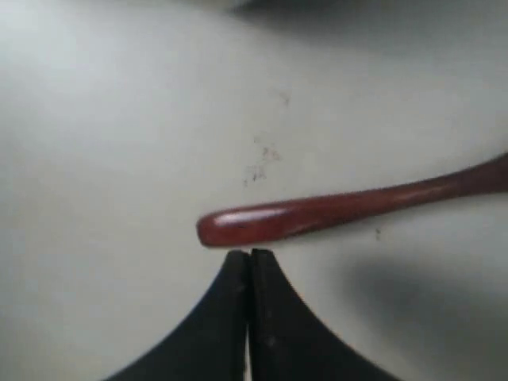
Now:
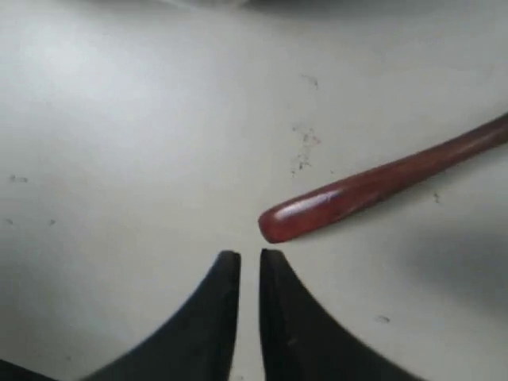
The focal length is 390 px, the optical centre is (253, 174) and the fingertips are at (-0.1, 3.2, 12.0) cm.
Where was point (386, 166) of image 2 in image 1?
[337, 194]
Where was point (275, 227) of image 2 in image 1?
[214, 232]
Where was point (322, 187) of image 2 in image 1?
[270, 203]
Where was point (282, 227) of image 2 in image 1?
[222, 233]
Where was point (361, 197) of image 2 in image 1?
[307, 220]
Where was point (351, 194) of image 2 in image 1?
[297, 216]
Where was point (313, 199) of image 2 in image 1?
[259, 213]
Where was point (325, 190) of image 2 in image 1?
[272, 206]
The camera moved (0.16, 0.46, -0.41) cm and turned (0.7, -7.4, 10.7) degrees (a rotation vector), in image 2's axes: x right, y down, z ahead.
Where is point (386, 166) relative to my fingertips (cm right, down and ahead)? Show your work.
Same point in image 1: (337, 194)
Lens distortion: small
Without the rotation = (337, 194) rotated by (-0.7, 7.4, -10.7) degrees = (394, 178)
Disparity in y = 178 - 166 = 12 px
Pixels from centre = 178 - 174 = 4 px
Depth = (focal length * move down - pixels from centre * move ahead) / disparity = (390 * 0.46 - 4 * (-0.41)) / 12 = (179.4 - (-1.64)) / 12 = 181.04 / 12 = 15.1 cm
Right of the camera = (x - centre x) * depth / focal length = (386 - 253) * 15.1 / 390 = 5.1 cm
Down from the camera = (y - centre y) * depth / focal length = (166 - 174) * 15.1 / 390 = -0.3 cm
From the fingertips = (right, down, depth) - fingertips = (5.1, -0.3, 15.1) - (-0.1, 3.2, 12.0) = (5.2, -3.5, 3.1) cm
If I closed now, would that point be between the fingertips? no
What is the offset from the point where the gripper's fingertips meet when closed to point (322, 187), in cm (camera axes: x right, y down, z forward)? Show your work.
Same point in image 1: (270, 203)
Lens distortion: small
Without the rotation = (270, 203) rotated by (-0.7, 7.4, -10.7) degrees = (326, 200)
Disparity in y = 200 - 187 = 13 px
Pixels from centre = 200 - 174 = 26 px
Depth = (focal length * move down - pixels from centre * move ahead) / disparity = (390 * 0.46 - 26 * (-0.41)) / 13 = (179.4 - (-10.66)) / 13 = 190.06 / 13 = 14.6 cm
Right of the camera = (x - centre x) * depth / focal length = (322 - 253) * 14.6 / 390 = 2.6 cm
Down from the camera = (y - centre y) * depth / focal length = (187 - 174) * 14.6 / 390 = 0.5 cm
From the fingertips = (right, down, depth) - fingertips = (2.6, 0.5, 14.6) - (-0.1, 3.2, 12.0) = (2.7, -2.7, 2.6) cm
If I closed now, would that point be between the fingertips? no
